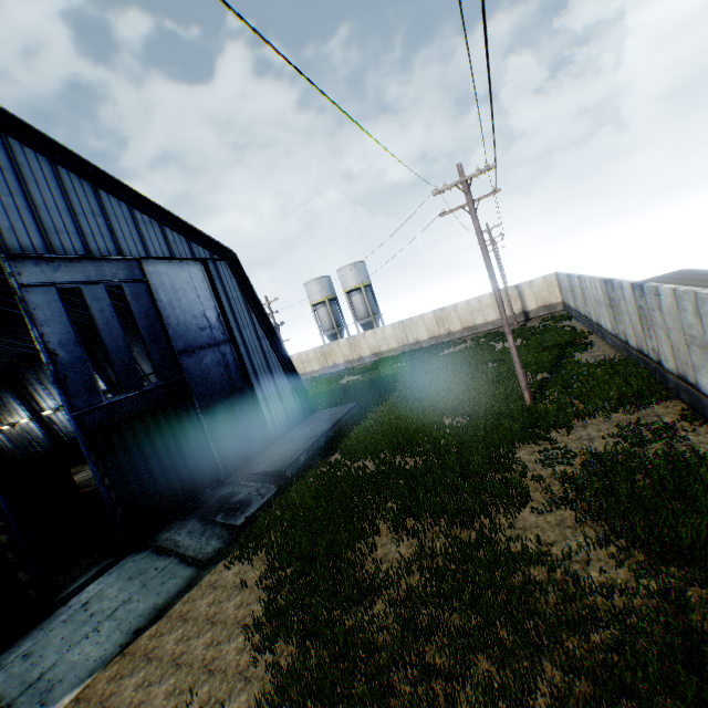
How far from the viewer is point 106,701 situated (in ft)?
23.8

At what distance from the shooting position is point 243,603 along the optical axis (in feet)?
28.8

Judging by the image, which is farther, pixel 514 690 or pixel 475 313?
pixel 475 313

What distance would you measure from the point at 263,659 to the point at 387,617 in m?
2.59

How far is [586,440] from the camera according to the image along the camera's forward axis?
424 inches

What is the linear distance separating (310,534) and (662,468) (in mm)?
8911

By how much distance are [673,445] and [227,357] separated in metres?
17.7

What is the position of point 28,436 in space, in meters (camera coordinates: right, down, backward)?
(-34.68, 8.77, -37.69)

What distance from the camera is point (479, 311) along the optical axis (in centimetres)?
3669

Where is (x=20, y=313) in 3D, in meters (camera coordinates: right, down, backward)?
(-22.63, -2.74, -24.02)

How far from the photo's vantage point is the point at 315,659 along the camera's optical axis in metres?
6.62

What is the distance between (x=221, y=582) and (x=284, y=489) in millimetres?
4453

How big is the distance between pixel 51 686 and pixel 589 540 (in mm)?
12099

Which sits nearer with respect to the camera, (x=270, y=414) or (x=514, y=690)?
(x=514, y=690)

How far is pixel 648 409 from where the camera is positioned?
37.2 feet

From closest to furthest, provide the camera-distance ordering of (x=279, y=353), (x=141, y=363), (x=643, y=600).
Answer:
(x=643, y=600)
(x=279, y=353)
(x=141, y=363)

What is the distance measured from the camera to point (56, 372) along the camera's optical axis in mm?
11617

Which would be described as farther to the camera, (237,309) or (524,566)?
(237,309)

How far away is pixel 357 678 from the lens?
5926mm

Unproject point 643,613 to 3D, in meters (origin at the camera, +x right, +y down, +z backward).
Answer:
(4.52, 4.05, -5.53)

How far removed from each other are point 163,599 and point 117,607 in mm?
1152

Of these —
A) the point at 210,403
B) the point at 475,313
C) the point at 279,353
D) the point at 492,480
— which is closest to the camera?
the point at 492,480

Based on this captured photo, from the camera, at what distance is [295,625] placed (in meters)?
7.56
